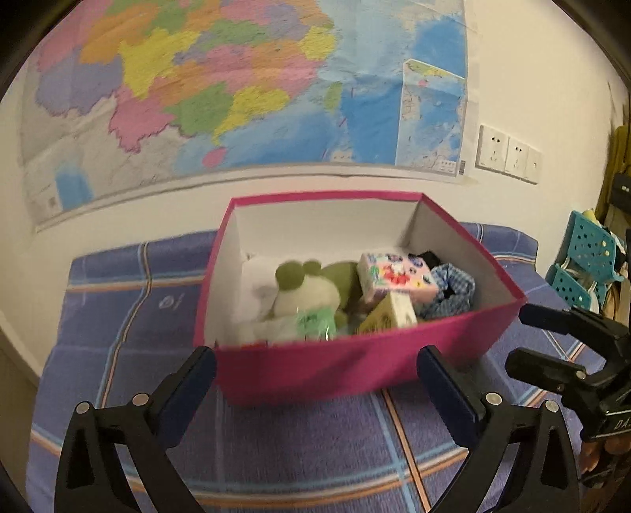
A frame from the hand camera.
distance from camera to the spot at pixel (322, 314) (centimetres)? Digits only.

21.6

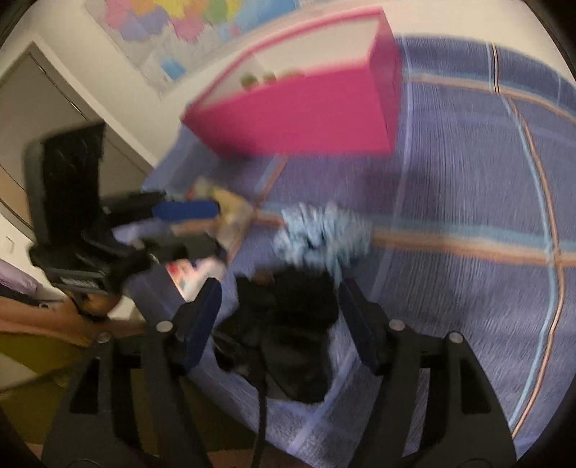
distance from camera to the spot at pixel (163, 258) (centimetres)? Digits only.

13.0

